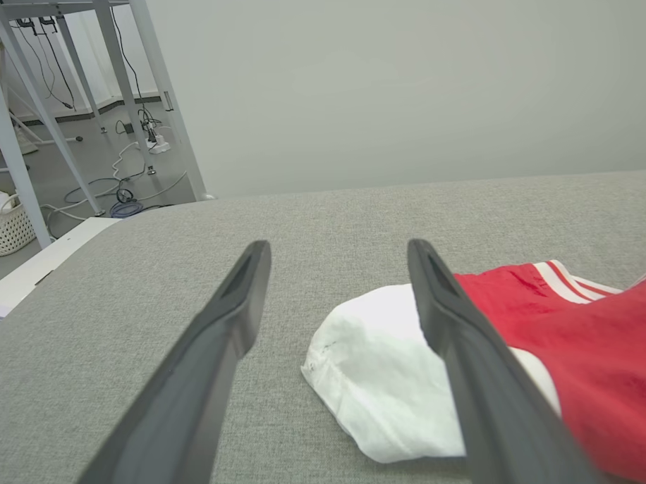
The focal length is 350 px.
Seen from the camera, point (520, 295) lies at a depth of 230 mm.
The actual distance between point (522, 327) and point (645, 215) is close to 225 mm.
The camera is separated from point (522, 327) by 205 mm.
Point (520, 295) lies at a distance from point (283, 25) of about 523 mm.
